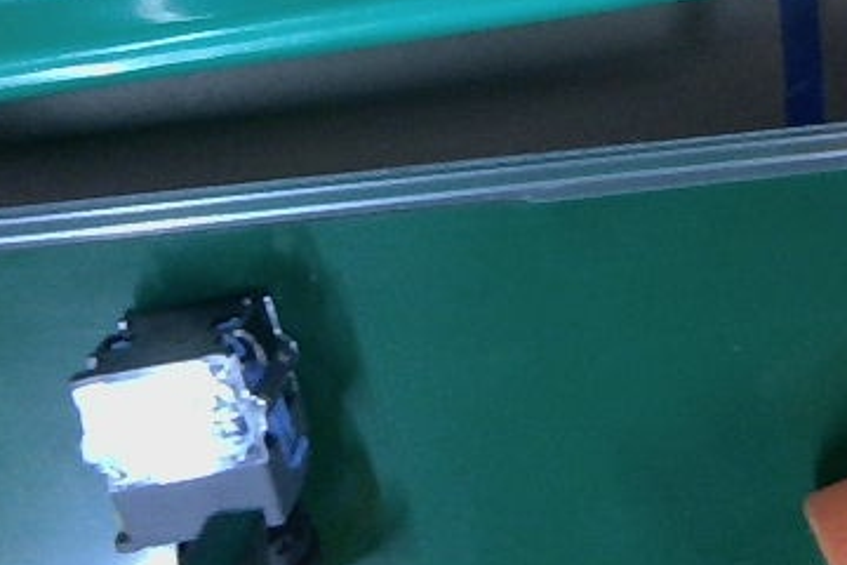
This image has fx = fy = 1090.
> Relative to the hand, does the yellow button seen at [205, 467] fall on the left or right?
Left.
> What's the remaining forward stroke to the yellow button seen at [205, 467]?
5.9 centimeters.
